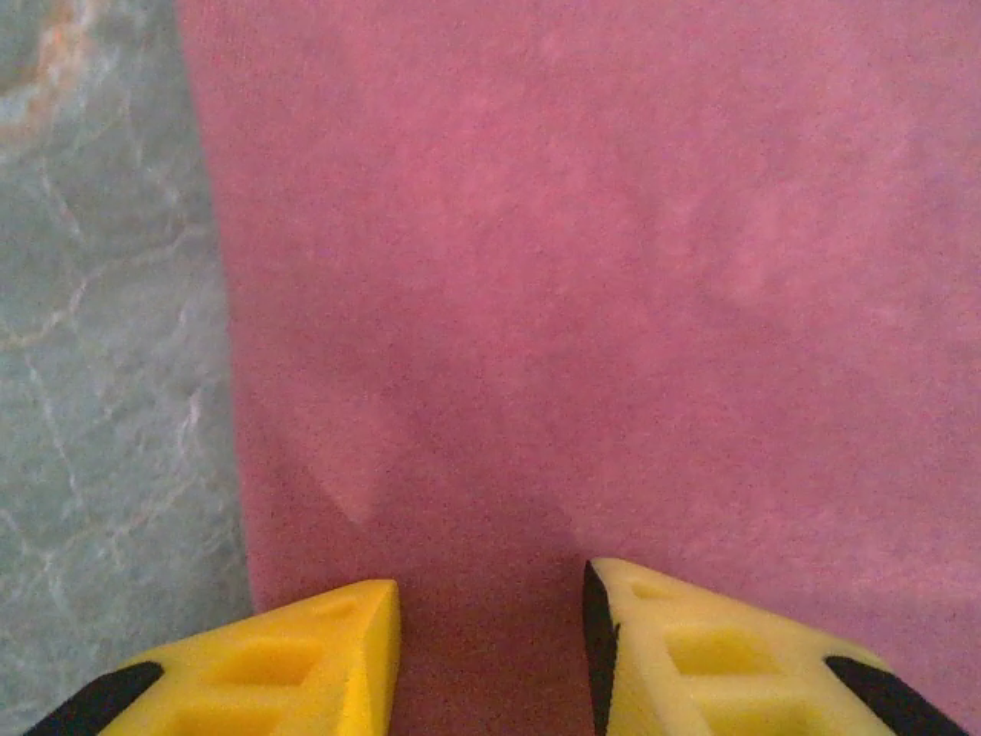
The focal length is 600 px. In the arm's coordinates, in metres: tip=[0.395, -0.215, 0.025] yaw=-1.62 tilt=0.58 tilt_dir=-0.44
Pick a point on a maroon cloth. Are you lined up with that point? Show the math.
Maroon cloth: at (613, 275)
Where the gripper would land: (483, 583)
Offset right in the picture: about 0.026 m
Offset up in the picture: about 0.053 m
Picture right, in the arm's axes = (cos(yaw), sin(yaw)) = (cos(-1.62), sin(-1.62)) = (-0.049, -0.999)
Picture up, in the arm's axes = (-sin(yaw), cos(yaw)) = (0.999, -0.049)
Move = offset right * picture right + offset up * picture up = 0.026 * (-0.049, -0.999) + 0.053 * (0.999, -0.049) = (0.052, -0.029) m
New position = tip + move = (0.395, -0.215) + (0.052, -0.029) = (0.447, -0.244) m
Distance to move = sqrt(0.052^2 + (-0.029)^2) = 0.060 m
Lined up (within 0.02 m)? 0.060 >= 0.02, so no
